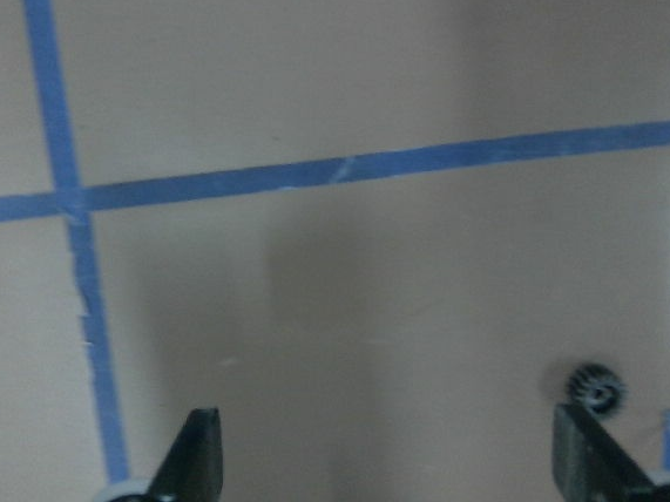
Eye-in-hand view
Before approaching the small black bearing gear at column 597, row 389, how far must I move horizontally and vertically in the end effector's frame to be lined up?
The gripper should go 9.9 centimetres right and 2.4 centimetres down.
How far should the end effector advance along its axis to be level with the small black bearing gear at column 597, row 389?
Approximately 7.5 centimetres.
